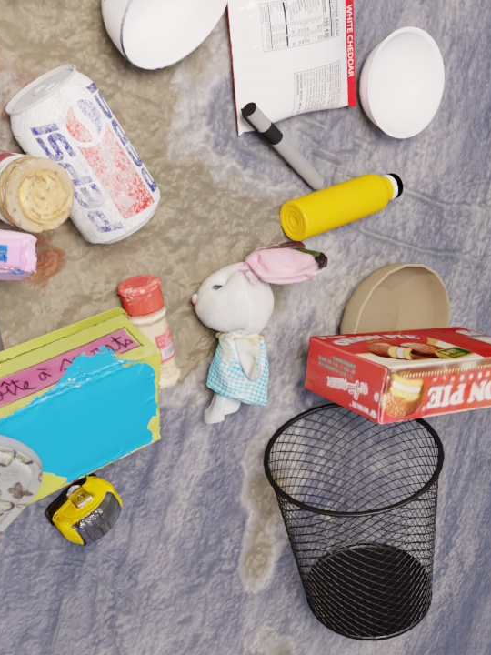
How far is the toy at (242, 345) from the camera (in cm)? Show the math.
Edge pixels: (287, 242), (208, 423)
Real size ≈ 19.8 cm
Size in pixels = √((287 − 208)² + (423 − 242)²) = 197 px
Focal length ≈ 830 px
Depth = focal length × real size ÷ size in pixels = 830 × 19.8 ÷ 197 = 83.4 cm
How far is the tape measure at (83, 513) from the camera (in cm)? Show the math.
Edge pixels: (61, 534), (112, 484)
Real size ≈ 6.7 cm
Size in pixels = √((112 − 61)² + (534 − 484)²) = 71 px
Depth = focal length × real size ÷ size in pixels = 830 × 6.7 ÷ 71 = 78.3 cm
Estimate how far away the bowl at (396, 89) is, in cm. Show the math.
Edge pixels: (402, 27), (401, 138)
Real size ≈ 11.7 cm
Size in pixels = √((402 − 401)² + (138 − 27)²) = 111 px
Depth = focal length × real size ÷ size in pixels = 830 × 11.7 ÷ 111 = 87.5 cm
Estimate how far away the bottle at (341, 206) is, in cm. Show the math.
Edge pixels: (281, 226), (402, 182)
Real size ≈ 13.7 cm
Size in pixels = √((402 − 281)² + (226 − 182)²) = 129 px
Depth = focal length × real size ÷ size in pixels = 830 × 13.7 ÷ 129 = 88.1 cm
